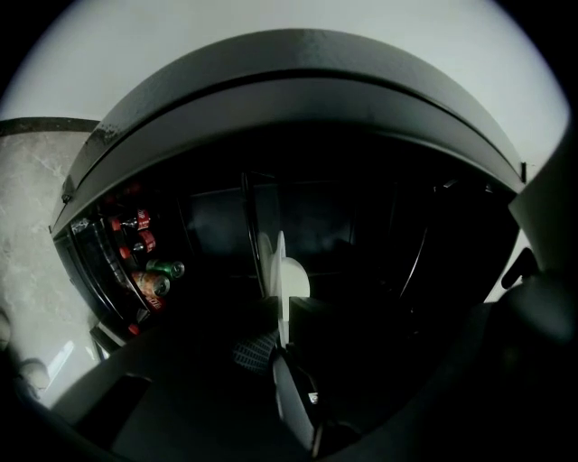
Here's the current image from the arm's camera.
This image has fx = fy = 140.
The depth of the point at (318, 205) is 33.8 cm.
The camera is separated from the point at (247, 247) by 37.7 cm.
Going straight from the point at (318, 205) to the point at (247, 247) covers 22.8 cm.
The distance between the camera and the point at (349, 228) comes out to 36.1 cm.
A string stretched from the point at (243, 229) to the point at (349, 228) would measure 29.0 cm.
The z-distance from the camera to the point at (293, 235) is 36.7 cm.
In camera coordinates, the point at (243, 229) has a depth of 35.9 cm.
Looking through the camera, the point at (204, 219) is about 34.9 cm away.
